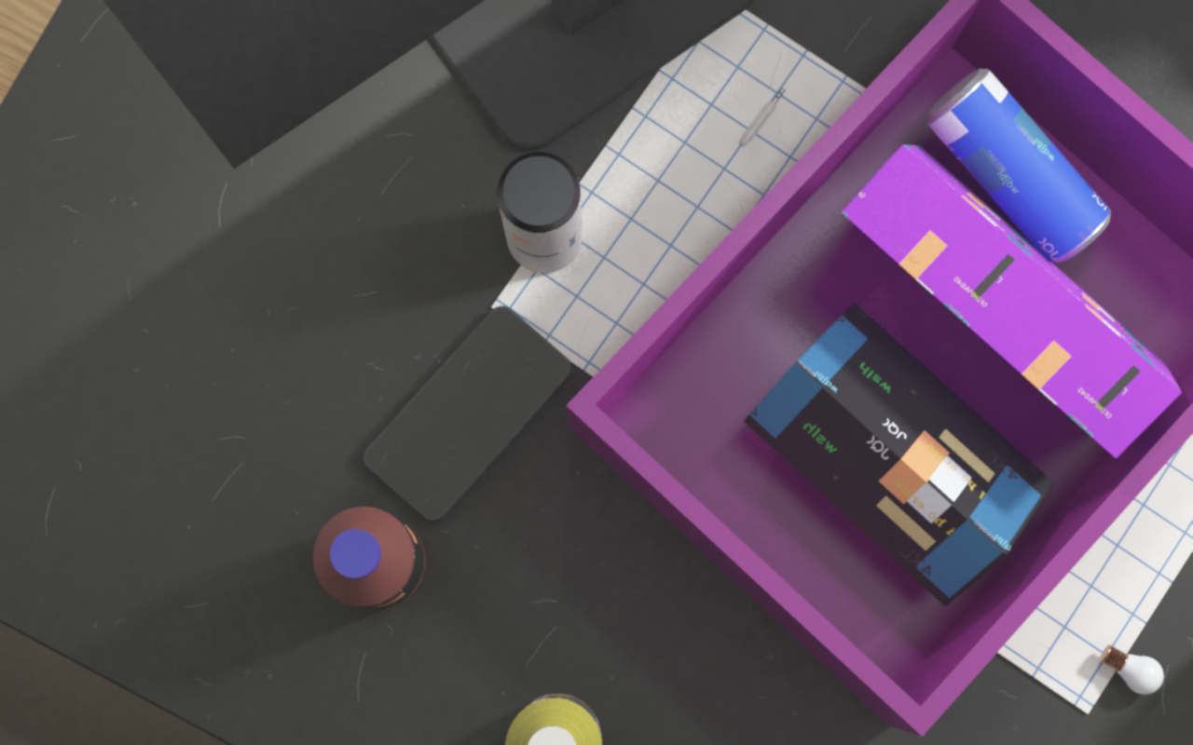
Query: Now find how far the phone at column 467, row 413 is from the box at column 900, row 454. Roughly is fine. Answer in a sentence.
Result: The distance separating the box at column 900, row 454 and the phone at column 467, row 413 is roughly 30 cm.
Query: From this vantage point, how far off is the can at column 541, row 210? Roughly is fine. Answer in a sentence.
Result: Measured from the camera, the can at column 541, row 210 is 113 cm away.
Query: Judging by depth only, is the phone at column 467, row 413 nearer to the viewer than the point at column 294, row 54?
Result: Nope
Query: Measure how far the bulb at column 1134, row 670 and the point at column 1044, row 206 are from each other. Roughly is fine. Answer in a sentence.
Result: The bulb at column 1134, row 670 and the point at column 1044, row 206 are 32 cm apart.
